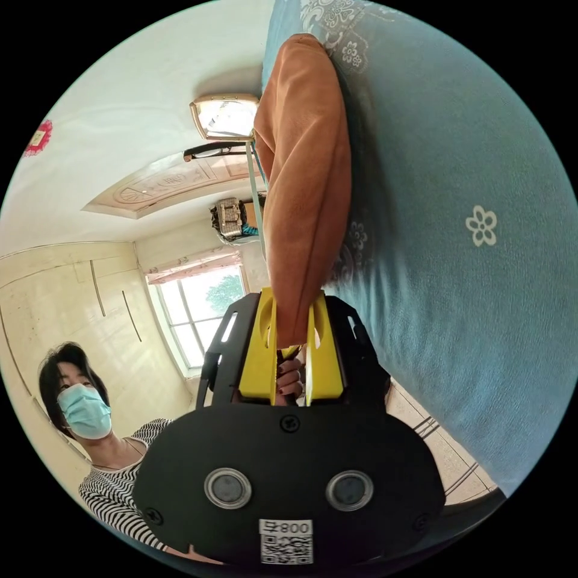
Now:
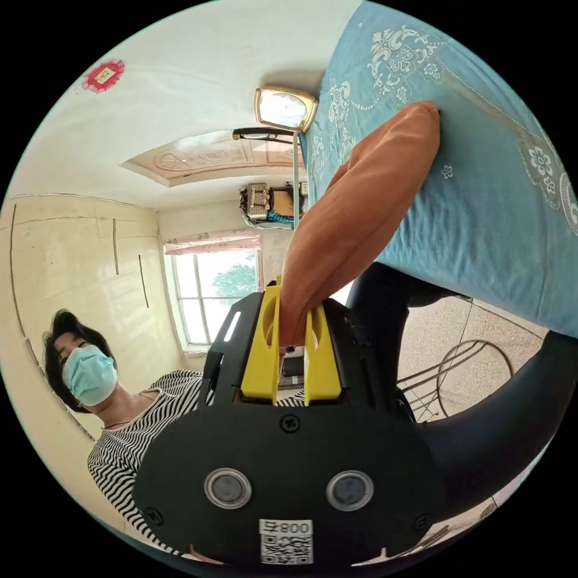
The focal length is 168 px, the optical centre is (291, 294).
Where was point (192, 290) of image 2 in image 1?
[182, 316]
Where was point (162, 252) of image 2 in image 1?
[145, 283]
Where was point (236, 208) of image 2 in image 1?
[210, 227]
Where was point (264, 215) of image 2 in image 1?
[237, 231]
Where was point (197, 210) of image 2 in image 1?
[172, 235]
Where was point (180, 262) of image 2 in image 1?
[165, 290]
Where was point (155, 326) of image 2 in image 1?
[151, 358]
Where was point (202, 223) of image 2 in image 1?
[179, 248]
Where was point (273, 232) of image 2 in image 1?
[252, 245]
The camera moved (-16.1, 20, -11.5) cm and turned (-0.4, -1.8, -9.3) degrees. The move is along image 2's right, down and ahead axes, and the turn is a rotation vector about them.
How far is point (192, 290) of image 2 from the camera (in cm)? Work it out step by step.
Match in image 1: (182, 316)
Lens distortion: too large to triangulate
Estimated depth ≈ 445.7 cm
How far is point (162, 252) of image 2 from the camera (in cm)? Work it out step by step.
Match in image 1: (145, 283)
Lens distortion: too large to triangulate
Estimated depth ≈ 372.8 cm
